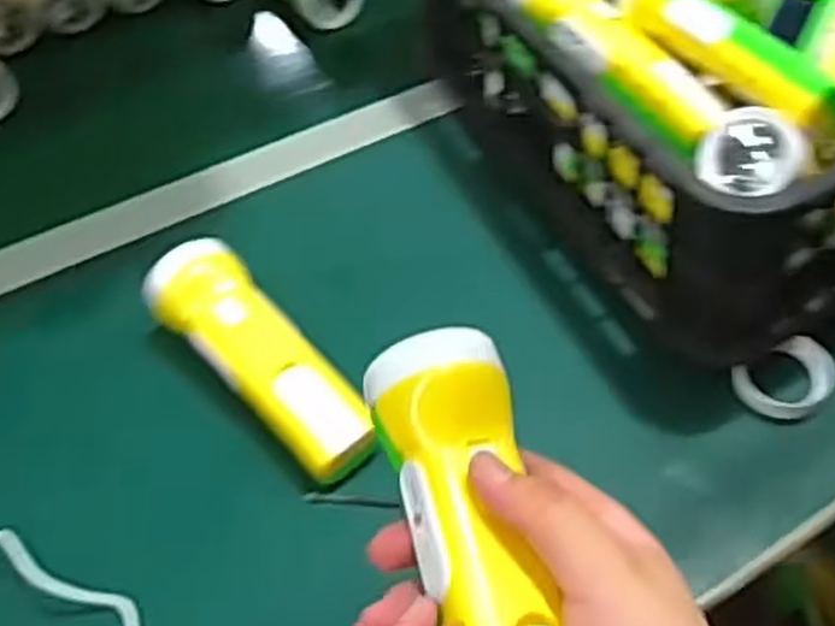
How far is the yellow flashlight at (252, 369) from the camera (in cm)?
54.2
